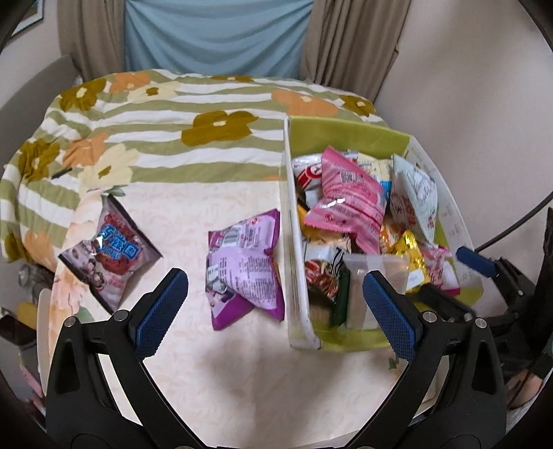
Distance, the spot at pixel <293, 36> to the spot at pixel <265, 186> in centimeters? 124.8
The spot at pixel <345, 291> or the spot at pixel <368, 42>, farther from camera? spot at pixel <368, 42>
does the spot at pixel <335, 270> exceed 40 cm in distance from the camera no
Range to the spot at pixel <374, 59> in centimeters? 99.1
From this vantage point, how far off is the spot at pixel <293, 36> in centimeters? 101.0
